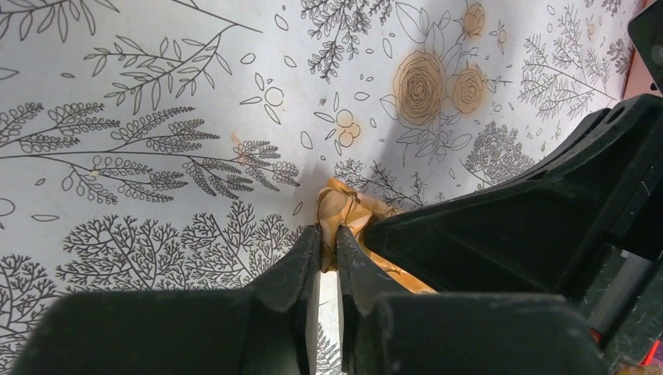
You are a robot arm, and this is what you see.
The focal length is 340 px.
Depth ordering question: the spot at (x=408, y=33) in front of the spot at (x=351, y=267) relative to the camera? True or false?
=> False.
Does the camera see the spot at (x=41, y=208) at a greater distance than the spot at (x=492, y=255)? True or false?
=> False.
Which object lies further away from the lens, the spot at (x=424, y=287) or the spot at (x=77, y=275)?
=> The spot at (x=424, y=287).
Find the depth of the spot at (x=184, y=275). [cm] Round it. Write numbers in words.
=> Fourteen centimetres.
